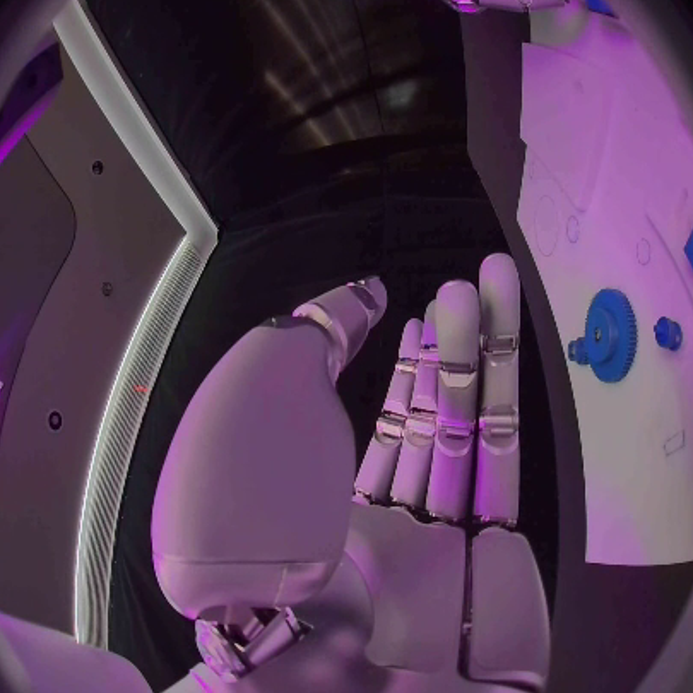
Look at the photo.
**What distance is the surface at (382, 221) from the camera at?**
about 102.4 centimetres

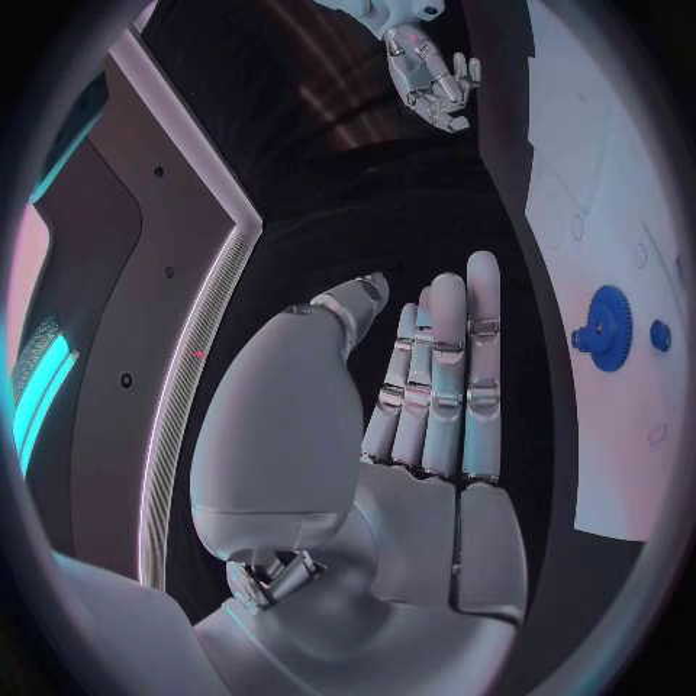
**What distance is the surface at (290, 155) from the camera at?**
about 122.1 centimetres

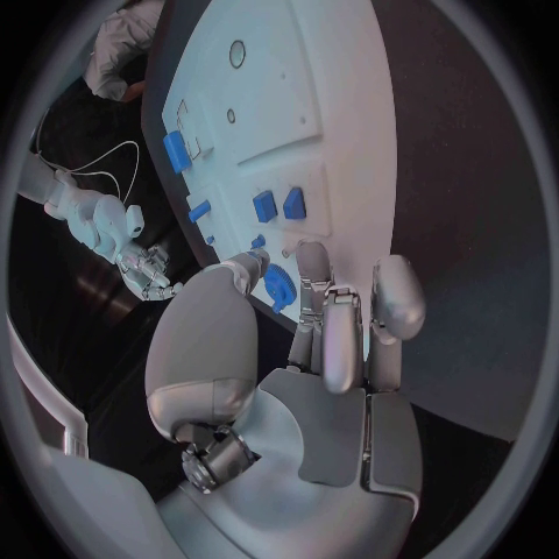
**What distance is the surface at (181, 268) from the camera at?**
about 114.6 centimetres

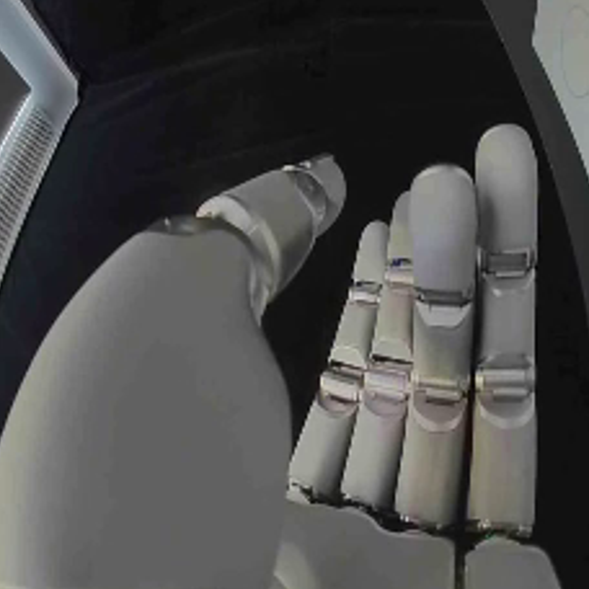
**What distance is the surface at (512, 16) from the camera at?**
about 35.5 centimetres

